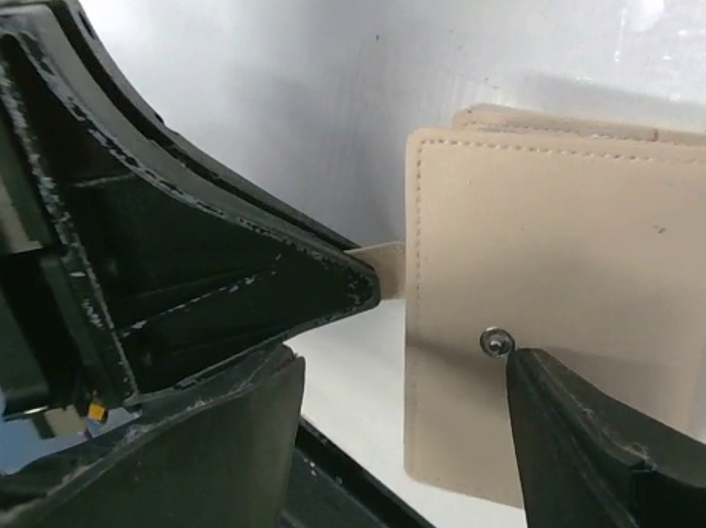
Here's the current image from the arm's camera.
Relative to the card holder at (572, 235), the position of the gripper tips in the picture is lower.
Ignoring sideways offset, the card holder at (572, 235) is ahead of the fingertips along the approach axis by 0.019 m.
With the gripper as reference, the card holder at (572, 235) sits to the right.
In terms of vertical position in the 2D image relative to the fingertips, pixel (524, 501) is further down.
